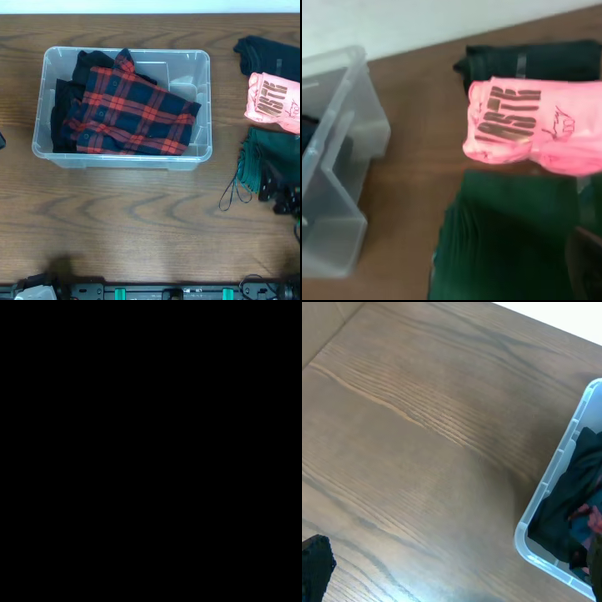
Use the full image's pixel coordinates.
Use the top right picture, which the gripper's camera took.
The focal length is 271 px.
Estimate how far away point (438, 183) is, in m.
0.343
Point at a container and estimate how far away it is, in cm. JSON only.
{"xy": [348, 180], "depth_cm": 35.1}
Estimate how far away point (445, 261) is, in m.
0.233
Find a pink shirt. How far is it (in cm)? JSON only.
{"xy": [547, 125], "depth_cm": 30.9}
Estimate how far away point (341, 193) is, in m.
0.286
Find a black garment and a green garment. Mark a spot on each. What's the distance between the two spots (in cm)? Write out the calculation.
Black garment: pixel (534, 58), depth ≈ 39.5 cm
Green garment: pixel (518, 237), depth ≈ 23.4 cm
Offset across the image ≈ 22.4 cm
Depth offset = 39.5 − 23.4 = 16.1 cm
Straight-line distance = √(offset across the image² + depth offset²) = √(22.4² + 16.1²) = 27.6 cm
